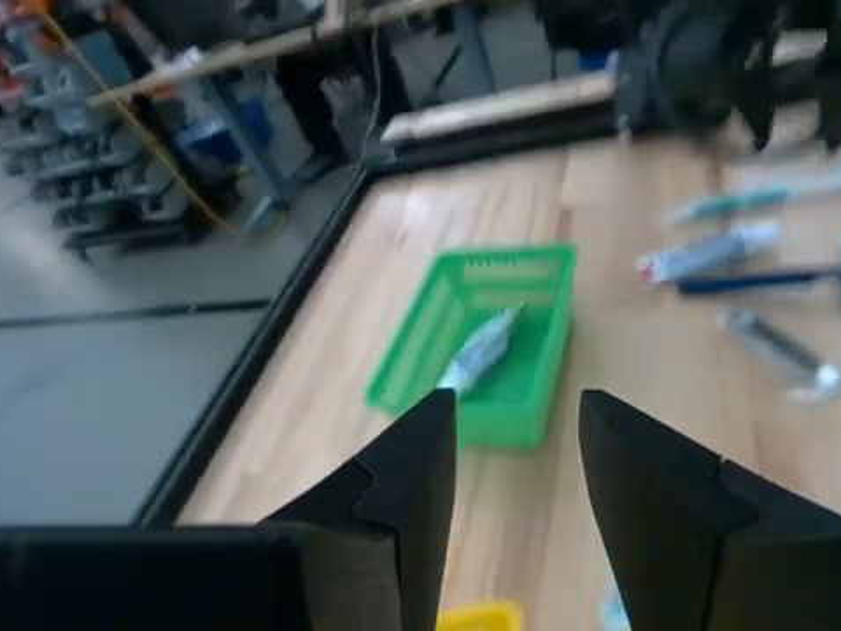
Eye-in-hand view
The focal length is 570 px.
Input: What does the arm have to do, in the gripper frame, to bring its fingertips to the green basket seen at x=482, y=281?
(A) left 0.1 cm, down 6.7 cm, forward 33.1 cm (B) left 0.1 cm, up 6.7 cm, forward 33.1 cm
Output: (A)
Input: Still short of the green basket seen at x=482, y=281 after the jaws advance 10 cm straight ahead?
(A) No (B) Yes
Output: (B)
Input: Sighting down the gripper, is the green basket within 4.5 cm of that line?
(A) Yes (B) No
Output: (B)
